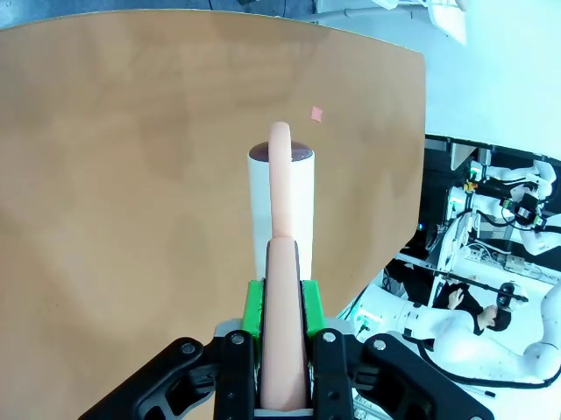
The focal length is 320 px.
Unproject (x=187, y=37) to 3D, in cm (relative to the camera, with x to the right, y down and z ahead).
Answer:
(-9.5, -18.2, 28.2)

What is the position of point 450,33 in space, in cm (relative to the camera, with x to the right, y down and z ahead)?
(59.5, -63.1, 86.7)

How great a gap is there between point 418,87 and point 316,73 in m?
0.496

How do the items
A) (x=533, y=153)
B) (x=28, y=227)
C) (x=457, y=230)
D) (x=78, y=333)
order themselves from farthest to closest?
1. (x=457, y=230)
2. (x=533, y=153)
3. (x=78, y=333)
4. (x=28, y=227)

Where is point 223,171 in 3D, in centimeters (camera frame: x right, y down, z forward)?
(-6.5, -5.1, 36.3)

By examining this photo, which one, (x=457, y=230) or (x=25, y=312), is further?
(x=457, y=230)

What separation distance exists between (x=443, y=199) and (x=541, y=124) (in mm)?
811

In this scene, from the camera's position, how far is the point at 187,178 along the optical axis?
329mm

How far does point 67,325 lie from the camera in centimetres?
25.2

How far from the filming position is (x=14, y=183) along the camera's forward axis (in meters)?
0.195

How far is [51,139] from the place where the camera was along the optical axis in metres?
0.213

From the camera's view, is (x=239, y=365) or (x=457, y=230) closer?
(x=239, y=365)

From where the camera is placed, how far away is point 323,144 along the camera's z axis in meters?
0.500

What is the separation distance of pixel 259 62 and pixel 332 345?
354 mm

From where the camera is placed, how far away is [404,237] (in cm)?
92.8

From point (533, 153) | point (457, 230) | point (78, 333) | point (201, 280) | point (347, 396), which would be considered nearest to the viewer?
point (347, 396)

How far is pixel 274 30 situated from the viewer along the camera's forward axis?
0.364 meters

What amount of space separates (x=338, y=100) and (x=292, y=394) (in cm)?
49.3

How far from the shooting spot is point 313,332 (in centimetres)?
10.7

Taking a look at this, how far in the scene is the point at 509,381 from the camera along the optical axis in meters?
0.651

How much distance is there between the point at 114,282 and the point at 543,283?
16.527 feet

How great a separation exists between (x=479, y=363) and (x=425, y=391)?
3.009ft

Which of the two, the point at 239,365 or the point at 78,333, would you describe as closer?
the point at 239,365
